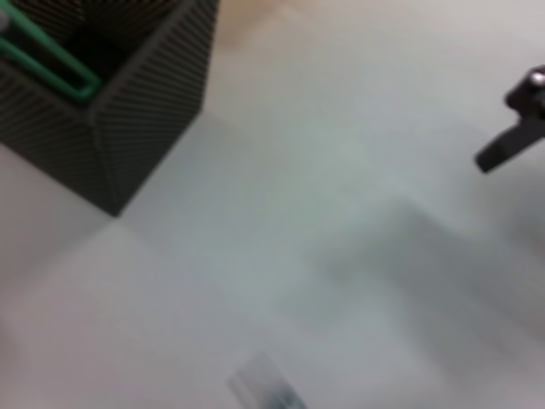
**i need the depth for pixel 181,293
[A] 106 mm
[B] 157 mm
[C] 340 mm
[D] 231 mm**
[D]

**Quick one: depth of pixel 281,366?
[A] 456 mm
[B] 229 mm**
[B]

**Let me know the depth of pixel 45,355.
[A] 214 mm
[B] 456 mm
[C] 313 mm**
[A]

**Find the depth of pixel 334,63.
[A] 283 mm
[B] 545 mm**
[A]

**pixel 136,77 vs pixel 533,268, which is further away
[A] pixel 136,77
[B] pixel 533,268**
[B]

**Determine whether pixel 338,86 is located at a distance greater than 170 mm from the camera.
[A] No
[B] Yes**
[B]

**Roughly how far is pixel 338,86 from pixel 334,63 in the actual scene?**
14 mm

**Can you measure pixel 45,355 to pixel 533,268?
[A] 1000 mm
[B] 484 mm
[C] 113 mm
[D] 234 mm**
[D]

